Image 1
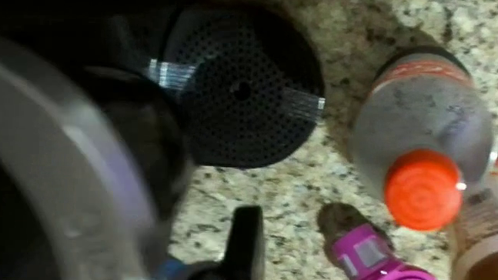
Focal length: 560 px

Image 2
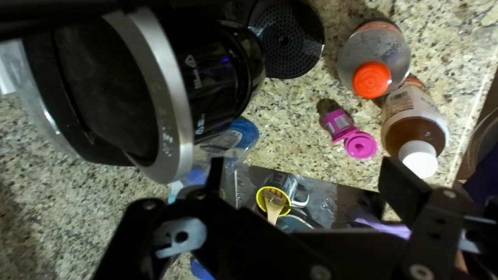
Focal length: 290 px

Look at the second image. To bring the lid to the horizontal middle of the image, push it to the left.
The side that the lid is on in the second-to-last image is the right.
